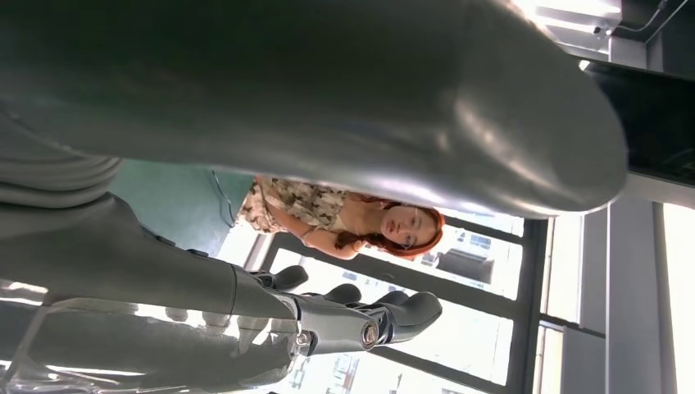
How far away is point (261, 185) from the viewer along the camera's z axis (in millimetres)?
1210

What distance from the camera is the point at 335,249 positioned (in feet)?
3.891
